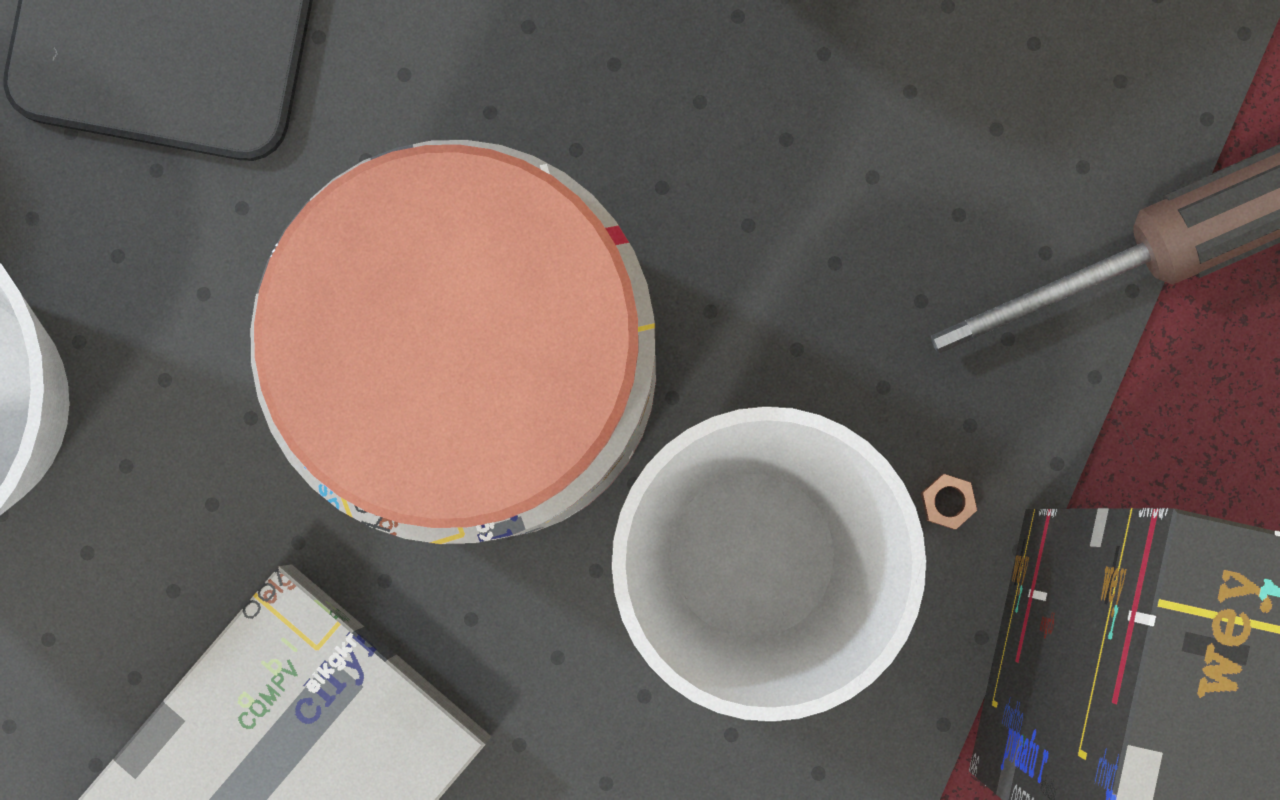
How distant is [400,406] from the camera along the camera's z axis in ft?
1.794

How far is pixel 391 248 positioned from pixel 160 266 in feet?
0.535

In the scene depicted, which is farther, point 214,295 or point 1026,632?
point 214,295

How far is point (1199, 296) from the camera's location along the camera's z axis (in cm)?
69.2

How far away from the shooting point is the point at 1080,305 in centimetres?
69.0

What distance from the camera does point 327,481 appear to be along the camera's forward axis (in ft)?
1.795

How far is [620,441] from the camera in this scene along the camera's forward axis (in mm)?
565

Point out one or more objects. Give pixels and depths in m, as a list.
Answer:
- cup (768,564): 0.684 m
- jar (455,343): 0.547 m

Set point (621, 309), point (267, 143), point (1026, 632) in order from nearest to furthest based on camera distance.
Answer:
point (621, 309) → point (1026, 632) → point (267, 143)

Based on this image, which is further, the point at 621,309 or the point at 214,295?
the point at 214,295

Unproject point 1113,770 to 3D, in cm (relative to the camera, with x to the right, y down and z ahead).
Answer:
(9.0, 7.0, 49.1)

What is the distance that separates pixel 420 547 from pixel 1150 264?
0.207 metres

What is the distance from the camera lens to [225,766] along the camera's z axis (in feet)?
2.169

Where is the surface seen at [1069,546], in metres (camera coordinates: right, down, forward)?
(0.100, 0.034, 0.601)

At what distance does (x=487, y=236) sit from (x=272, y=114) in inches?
6.21

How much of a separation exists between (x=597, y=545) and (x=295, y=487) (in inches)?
3.23

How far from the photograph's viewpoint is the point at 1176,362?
69.1cm

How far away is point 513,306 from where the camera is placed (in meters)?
0.547
